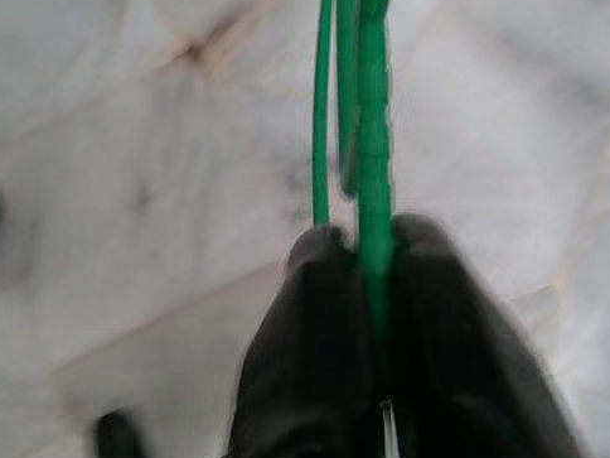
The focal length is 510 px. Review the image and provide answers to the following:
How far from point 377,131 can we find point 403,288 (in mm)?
27

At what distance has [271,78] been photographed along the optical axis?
0.645 metres

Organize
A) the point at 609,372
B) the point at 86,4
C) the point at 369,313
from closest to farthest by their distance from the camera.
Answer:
the point at 369,313, the point at 609,372, the point at 86,4

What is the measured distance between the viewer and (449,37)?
62.4cm

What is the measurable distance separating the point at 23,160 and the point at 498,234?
681 millimetres

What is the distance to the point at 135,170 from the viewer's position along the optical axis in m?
0.691

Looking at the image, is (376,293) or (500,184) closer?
(376,293)

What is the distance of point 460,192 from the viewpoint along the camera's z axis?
60.6cm

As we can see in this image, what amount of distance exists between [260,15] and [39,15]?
0.370 m

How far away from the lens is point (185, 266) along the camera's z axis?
0.643 m

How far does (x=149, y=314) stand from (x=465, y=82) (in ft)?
1.591

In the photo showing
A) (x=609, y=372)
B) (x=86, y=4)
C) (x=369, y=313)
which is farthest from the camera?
(x=86, y=4)

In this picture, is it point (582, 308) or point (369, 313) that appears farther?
point (582, 308)

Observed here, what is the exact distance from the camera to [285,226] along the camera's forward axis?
0.622 meters

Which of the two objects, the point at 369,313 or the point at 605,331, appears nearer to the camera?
the point at 369,313

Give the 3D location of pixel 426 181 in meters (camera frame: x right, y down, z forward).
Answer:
(0.144, -0.057, 0.610)

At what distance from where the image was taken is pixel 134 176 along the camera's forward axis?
69.0cm

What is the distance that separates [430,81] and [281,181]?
0.216m

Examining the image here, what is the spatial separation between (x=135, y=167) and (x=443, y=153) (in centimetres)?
40.3

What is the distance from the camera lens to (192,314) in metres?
0.633

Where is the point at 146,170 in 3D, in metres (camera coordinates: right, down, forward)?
(-0.213, -0.078, 0.683)

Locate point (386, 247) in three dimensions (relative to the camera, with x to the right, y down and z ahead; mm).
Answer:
(12, 3, 78)

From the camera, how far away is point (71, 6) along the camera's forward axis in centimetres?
76.7
